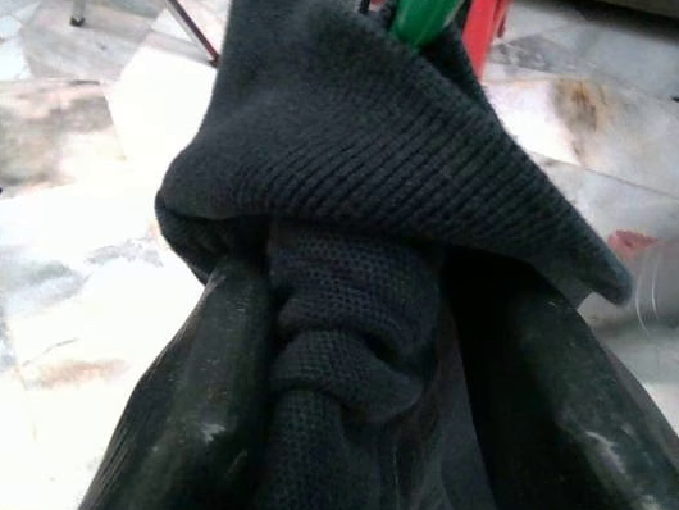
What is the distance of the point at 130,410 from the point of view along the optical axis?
0.203 feet

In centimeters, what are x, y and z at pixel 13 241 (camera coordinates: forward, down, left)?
(95.4, -2.5, 60.9)

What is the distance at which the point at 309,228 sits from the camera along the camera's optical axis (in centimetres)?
6.5

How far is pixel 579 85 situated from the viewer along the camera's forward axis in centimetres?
116.6

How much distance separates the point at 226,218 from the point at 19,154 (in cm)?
118.6

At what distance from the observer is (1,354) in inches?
33.64

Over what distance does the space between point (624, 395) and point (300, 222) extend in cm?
4.2

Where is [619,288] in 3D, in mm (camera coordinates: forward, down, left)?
(73, 5, -39)

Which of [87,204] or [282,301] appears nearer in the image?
[282,301]

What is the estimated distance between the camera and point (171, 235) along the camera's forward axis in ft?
0.312

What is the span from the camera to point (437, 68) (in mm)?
61

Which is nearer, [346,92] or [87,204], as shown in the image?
[346,92]

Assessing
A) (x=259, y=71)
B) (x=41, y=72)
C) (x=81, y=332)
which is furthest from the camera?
(x=41, y=72)

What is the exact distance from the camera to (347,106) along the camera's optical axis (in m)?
0.063

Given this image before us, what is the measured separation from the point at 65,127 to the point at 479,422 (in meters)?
1.219

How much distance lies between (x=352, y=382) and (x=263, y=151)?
0.101 ft

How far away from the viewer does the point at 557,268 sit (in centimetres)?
6.9

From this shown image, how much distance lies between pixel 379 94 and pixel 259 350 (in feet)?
0.111

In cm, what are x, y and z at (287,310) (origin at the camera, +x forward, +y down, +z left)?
(6.5, 0.7, 0.6)

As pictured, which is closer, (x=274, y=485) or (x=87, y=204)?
(x=274, y=485)

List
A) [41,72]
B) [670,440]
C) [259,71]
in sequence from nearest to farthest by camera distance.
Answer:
[670,440] → [259,71] → [41,72]

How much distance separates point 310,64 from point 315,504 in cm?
5.3

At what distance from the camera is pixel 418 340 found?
0.066 m
